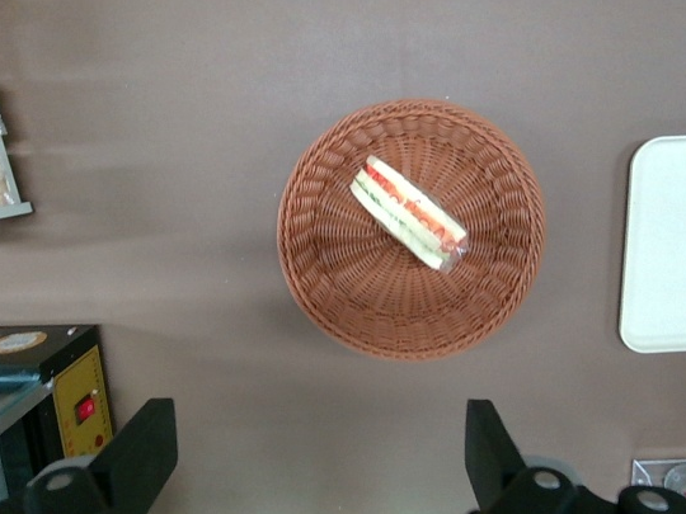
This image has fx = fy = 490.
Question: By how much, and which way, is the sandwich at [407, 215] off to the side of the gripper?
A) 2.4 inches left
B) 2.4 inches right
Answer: B)

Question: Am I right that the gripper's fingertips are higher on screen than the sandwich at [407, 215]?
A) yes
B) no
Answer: B)

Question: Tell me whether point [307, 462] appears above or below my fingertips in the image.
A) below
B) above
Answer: A)

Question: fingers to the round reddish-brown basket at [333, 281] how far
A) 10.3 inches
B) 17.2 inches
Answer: B)

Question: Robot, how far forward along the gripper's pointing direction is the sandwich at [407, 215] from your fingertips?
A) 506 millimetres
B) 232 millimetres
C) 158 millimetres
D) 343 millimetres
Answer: D)

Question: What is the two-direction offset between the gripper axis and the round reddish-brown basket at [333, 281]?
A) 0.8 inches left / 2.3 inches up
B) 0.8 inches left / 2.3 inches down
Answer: B)

